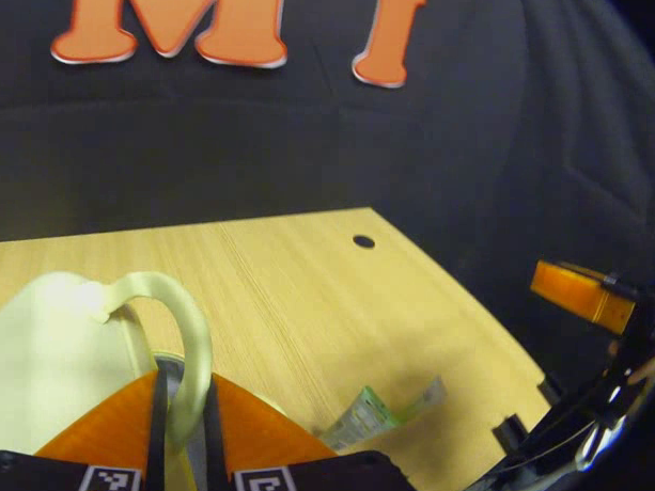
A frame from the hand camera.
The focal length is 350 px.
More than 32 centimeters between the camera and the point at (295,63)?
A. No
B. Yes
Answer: B. Yes
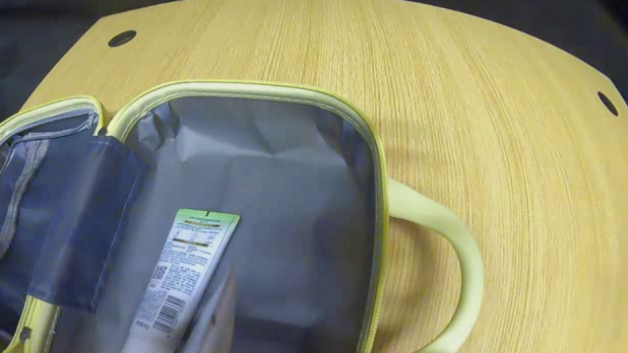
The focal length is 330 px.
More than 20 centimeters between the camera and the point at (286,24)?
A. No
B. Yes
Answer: B. Yes
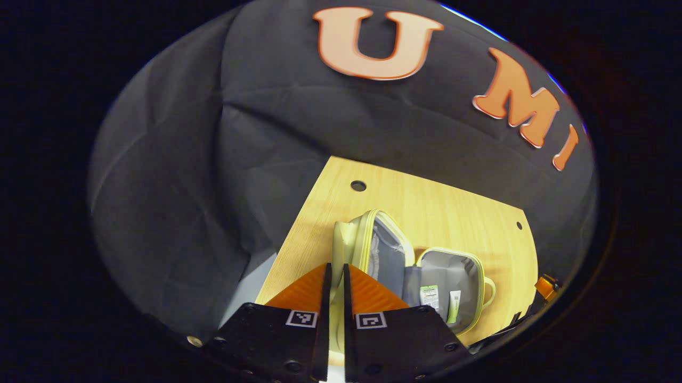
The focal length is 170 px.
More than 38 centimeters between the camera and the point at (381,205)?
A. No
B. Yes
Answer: B. Yes
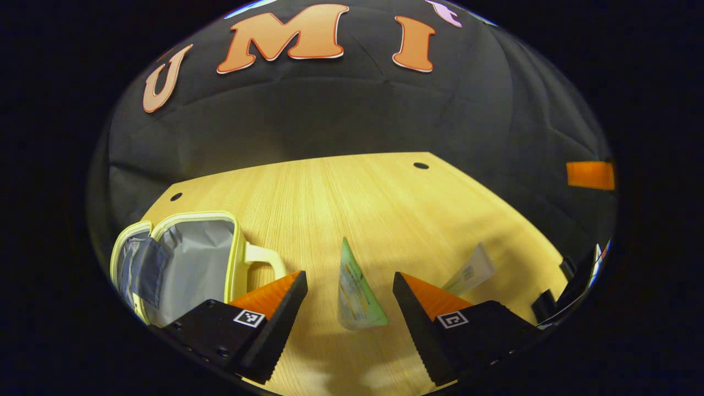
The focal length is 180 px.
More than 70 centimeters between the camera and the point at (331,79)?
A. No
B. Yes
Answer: A. No
